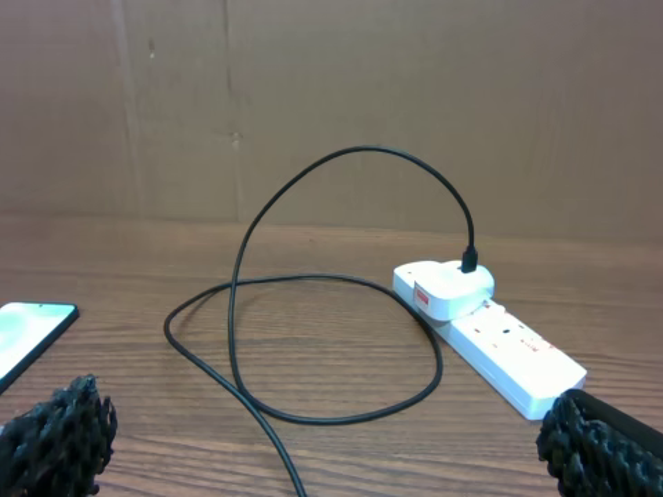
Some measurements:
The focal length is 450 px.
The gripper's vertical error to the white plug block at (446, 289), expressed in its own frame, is 12.4 centimetres down.
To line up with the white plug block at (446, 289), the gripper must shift right.
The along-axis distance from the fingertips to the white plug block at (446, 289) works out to 26.7 centimetres.
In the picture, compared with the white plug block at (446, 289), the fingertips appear lower.
